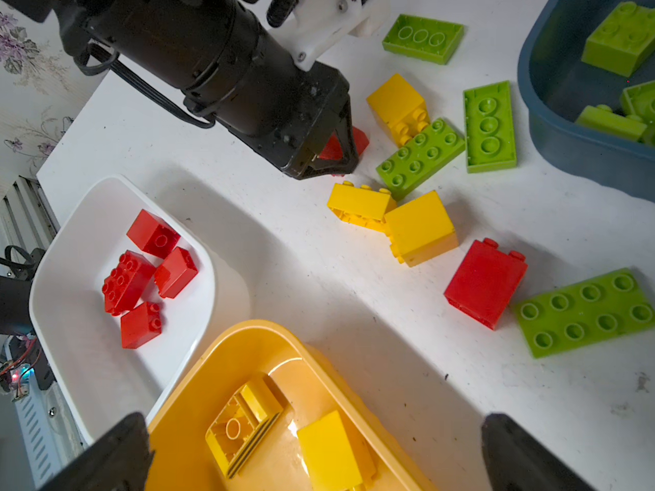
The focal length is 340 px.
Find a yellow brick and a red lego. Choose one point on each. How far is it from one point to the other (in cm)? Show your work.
Yellow brick: at (396, 102), depth ≈ 27.1 cm
Red lego: at (491, 272), depth ≈ 20.2 cm
Difference across the image ≈ 12.5 cm
Depth difference = 27.1 - 20.2 = 6.9 cm
Distance = √(difference across the image² + depth difference²) = √(12.5² + 6.9²) = 14.3 cm
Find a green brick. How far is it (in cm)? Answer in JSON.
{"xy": [596, 310], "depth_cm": 19.2}
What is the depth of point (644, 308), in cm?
18.2
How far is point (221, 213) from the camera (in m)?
0.36
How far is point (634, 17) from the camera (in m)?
0.22
